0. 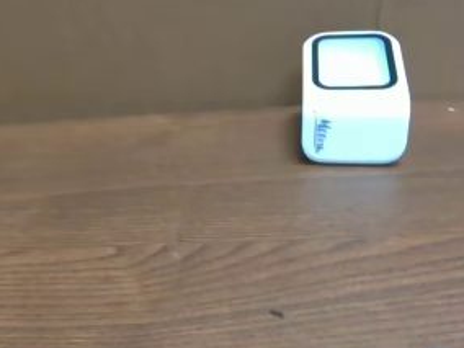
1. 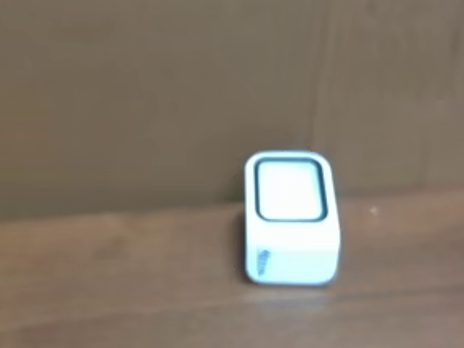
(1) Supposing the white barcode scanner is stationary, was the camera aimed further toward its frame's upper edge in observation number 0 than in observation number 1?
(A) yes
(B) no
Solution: (B) no
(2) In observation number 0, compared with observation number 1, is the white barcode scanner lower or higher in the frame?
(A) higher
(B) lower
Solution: (A) higher
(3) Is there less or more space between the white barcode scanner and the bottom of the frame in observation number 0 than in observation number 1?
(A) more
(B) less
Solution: (A) more
